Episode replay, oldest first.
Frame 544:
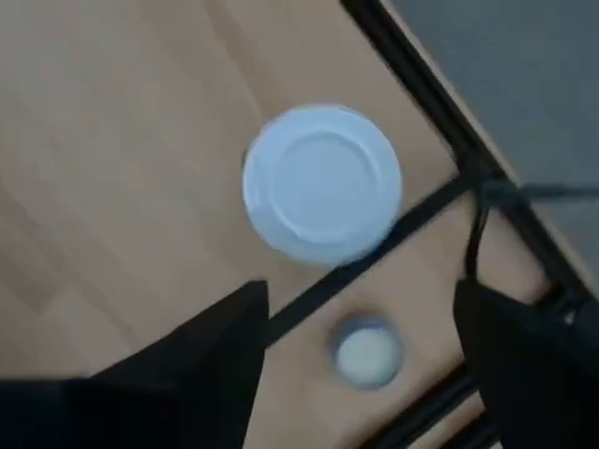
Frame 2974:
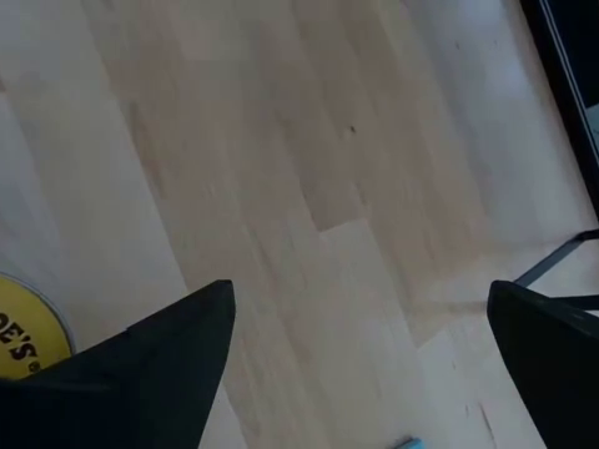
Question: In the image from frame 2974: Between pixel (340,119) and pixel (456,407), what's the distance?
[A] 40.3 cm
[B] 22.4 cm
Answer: B

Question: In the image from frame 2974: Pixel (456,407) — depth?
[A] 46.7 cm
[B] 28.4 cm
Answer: B

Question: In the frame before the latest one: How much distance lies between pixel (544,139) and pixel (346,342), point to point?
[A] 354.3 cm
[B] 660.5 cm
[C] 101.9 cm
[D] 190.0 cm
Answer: C

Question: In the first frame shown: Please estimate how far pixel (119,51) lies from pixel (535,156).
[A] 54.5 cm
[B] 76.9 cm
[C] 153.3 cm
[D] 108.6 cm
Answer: D

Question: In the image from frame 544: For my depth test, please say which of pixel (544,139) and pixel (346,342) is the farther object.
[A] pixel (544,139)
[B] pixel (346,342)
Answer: A

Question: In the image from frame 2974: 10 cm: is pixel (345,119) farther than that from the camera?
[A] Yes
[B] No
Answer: A

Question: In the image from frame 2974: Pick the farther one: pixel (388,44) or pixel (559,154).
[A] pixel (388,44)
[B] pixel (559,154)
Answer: B

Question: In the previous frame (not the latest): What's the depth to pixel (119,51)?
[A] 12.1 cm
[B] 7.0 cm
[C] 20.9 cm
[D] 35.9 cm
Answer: D

